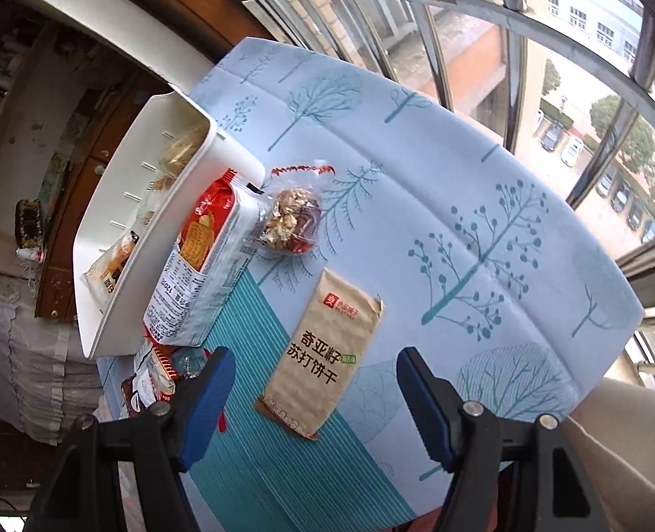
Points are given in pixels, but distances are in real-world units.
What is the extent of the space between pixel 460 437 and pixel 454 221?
0.500 feet

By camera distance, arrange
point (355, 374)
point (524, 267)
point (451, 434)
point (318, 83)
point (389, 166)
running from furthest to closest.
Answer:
point (318, 83), point (389, 166), point (355, 374), point (524, 267), point (451, 434)

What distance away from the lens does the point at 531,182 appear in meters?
0.160

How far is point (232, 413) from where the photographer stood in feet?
0.763

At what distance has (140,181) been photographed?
14.59 inches

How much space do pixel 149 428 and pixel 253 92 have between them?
38.5cm

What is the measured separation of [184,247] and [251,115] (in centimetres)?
19.6

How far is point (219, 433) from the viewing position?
0.767 feet

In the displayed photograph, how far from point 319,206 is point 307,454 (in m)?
0.200

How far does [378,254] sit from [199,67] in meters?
0.705

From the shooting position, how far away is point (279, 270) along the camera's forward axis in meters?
0.240

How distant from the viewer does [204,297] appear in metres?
0.226

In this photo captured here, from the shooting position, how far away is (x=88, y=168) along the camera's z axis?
64.9 centimetres

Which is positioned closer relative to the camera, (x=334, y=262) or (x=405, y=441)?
(x=405, y=441)

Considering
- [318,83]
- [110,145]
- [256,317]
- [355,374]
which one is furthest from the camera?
[110,145]

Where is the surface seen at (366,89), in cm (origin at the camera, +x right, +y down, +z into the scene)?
(4.0, -17.4, 23.9)

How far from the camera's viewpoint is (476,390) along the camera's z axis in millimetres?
154

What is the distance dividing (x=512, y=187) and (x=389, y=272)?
113 mm

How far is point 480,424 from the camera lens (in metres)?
0.064

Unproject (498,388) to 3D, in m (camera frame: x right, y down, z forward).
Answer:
(0.113, 0.078, 0.148)

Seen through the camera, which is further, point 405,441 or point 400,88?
point 400,88

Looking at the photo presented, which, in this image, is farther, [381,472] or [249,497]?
[249,497]

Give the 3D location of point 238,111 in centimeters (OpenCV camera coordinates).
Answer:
(-11.5, -20.6, 32.2)
